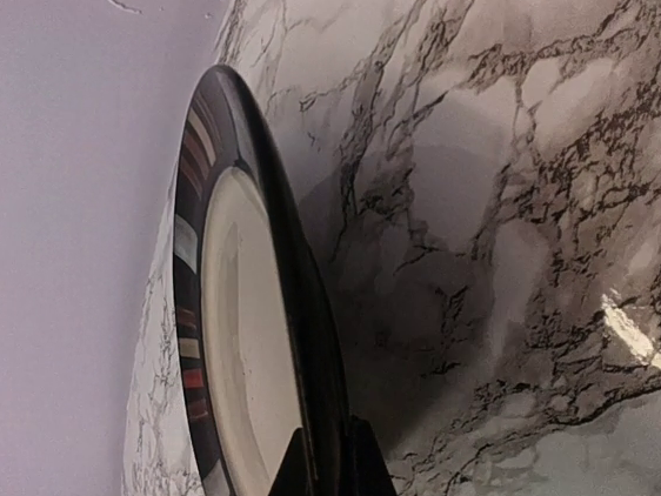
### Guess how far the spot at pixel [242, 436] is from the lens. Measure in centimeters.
19 centimeters

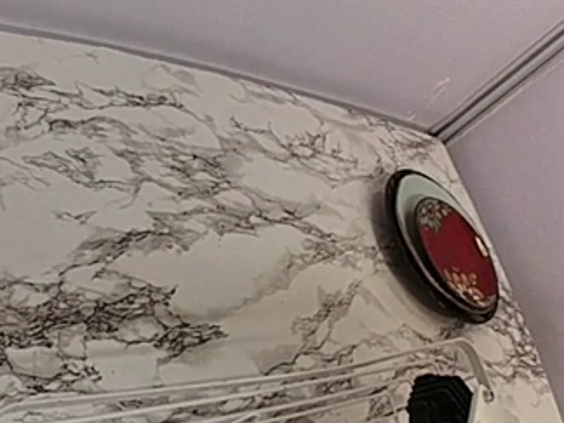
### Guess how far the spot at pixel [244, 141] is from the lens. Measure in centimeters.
63 centimeters

